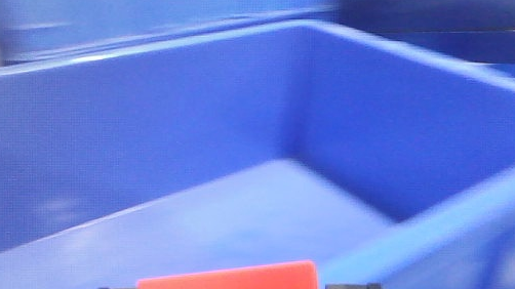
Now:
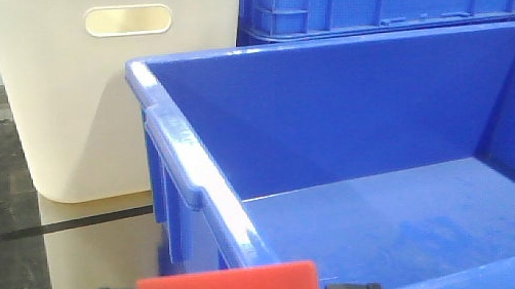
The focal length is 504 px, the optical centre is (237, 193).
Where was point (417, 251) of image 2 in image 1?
hidden
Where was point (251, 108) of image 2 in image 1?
[4, 138]
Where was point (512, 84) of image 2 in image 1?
[295, 81]
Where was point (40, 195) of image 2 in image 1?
out of view
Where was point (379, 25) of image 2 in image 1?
[151, 33]
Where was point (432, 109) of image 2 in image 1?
[221, 114]
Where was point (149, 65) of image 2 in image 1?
out of view
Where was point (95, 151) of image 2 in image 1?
out of view
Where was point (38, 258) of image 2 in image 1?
out of view
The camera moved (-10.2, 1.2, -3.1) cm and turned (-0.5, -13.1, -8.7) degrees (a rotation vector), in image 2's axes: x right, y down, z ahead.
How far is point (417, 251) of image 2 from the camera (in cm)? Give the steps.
In image 1: hidden, so can't triangulate
Depth by eye ≈ 49.0 cm
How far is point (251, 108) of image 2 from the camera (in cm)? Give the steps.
In image 1: (4, 138)
Lens distortion: small
With the camera's turn undone = (4, 138) rotated by (0.5, 13.1, 8.7) degrees = (142, 114)
Parallax in x = 142 - 251 = -109 px
Pixels from centre = 142 - 237 = -95 px
Depth = (focal length × move right - pixels from centre × move ahead) / parallax = (504 × (-10.2) - (-95) × (-3.1)) / (-109) = (-5140.8 - 294.5) / (-109) = -5435.3 / (-109) = 49.9 cm
